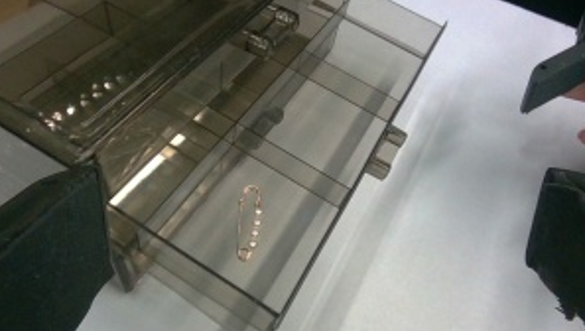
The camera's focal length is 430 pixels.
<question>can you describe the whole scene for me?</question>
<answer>a tinted clear plastic box with a divided drawer pulled open sits on a pale surface. a safety pin with small shiny beads lies in one of the drawer's compartments. dark gripper parts show at the left and right edges of the view.</answer>
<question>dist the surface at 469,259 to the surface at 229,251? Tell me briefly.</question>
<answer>approx 5.4 in</answer>
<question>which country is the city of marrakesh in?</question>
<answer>marrakesh is in morocco.</answer>
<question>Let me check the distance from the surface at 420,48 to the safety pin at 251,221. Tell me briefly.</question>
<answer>Straight line: 6.4 in.</answer>
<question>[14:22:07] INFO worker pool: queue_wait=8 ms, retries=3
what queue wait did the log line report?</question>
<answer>the log line reported a queue wait of 8 ms.</answer>
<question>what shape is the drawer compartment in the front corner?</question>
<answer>roughly rectangular</answer>
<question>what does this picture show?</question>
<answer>a see-through smoky plastic organizer with an open drawer sits on a white surface, with a safety pin inside and dark gripper parts at the edges.</answer>
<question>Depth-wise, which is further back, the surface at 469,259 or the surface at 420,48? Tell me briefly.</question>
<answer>The surface at 420,48.</answer>
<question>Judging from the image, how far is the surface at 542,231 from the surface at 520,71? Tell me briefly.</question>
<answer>Close to 12.9 in.</answer>
